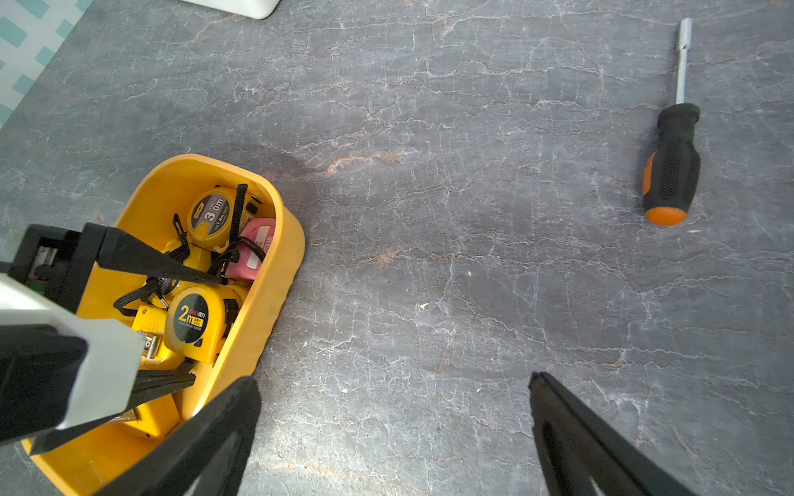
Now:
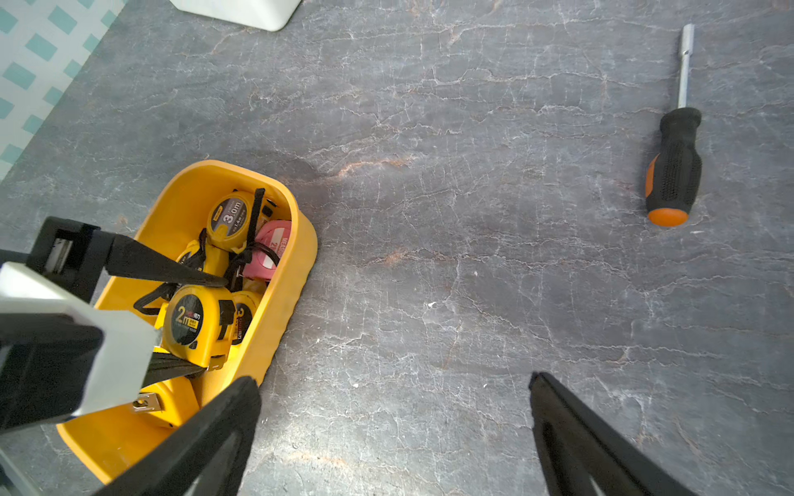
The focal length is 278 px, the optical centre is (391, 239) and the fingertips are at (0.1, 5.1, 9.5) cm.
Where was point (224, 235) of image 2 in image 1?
[205, 234]
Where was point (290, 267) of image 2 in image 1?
[275, 267]
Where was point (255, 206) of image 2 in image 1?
[237, 202]
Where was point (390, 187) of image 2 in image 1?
[381, 184]
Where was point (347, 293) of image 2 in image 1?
[335, 294]
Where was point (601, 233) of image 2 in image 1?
[598, 232]
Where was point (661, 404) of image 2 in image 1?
[658, 408]
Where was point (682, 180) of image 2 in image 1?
[681, 178]
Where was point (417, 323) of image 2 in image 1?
[409, 326]
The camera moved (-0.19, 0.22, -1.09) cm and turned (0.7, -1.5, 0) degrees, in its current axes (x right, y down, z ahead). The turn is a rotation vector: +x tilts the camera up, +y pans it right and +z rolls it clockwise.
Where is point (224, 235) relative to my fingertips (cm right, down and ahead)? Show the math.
Same point in image 1: (205, 234)
Lens distortion: small
Without the rotation = (205, 234) rotated by (-0.7, 1.5, 0) degrees = (215, 237)
Disparity in x = 215 - 224 = -9 px, too small to triangulate
Depth by eye ≈ 28.2 cm
Right of the camera = (x - centre x) * depth / focal length = (224 - 391) * 28.2 / 278 = -16.9 cm
Down from the camera = (y - centre y) * depth / focal length = (235 - 239) * 28.2 / 278 = -0.4 cm
From the fingertips = (right, down, depth) - fingertips = (-16.9, -0.4, 28.2) - (0.1, 5.1, 9.5) = (-17.0, -5.5, 18.7) cm
Is that point where the fingertips would close? no
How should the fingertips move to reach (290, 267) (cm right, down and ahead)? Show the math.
Same point in image 1: (275, 267)
Lens distortion: small
Without the rotation = (275, 267) rotated by (-0.7, 1.5, 0) degrees = (283, 270)
Disparity in x = 283 - 290 = -7 px, too small to triangulate
Depth by eye ≈ 23.2 cm
Right of the camera ≈ -8.4 cm
Down from the camera ≈ 2.1 cm
From the fingertips = (right, down, depth) - fingertips = (-8.4, 2.1, 23.2) - (0.1, 5.1, 9.5) = (-8.5, -3.0, 13.7) cm
Is that point where the fingertips would close? no
